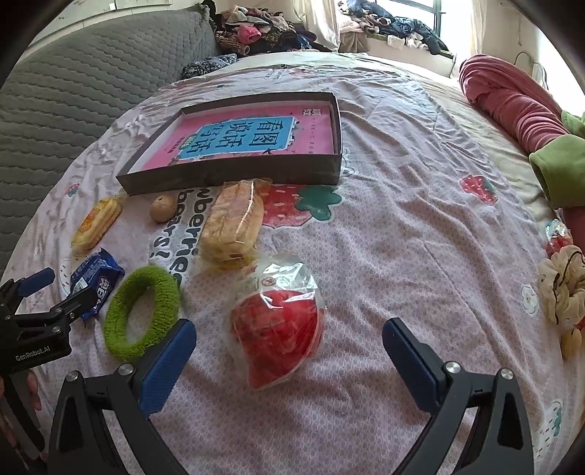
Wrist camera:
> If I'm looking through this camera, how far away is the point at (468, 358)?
4 in
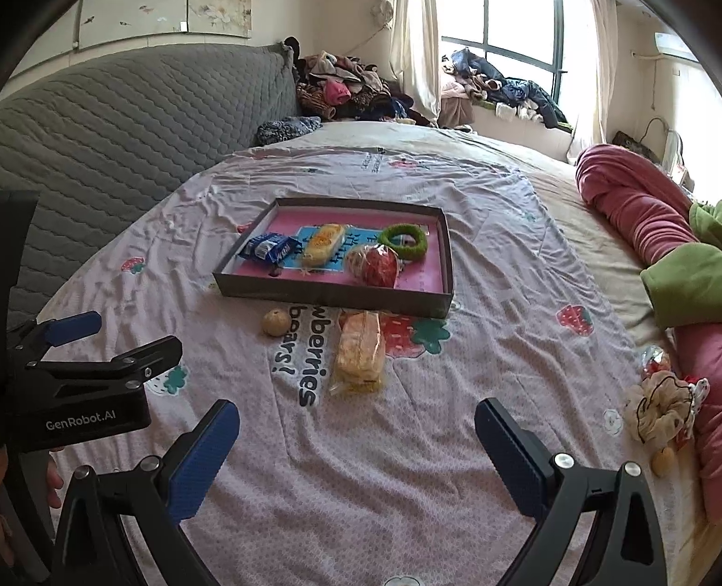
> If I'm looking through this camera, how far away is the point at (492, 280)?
15 in
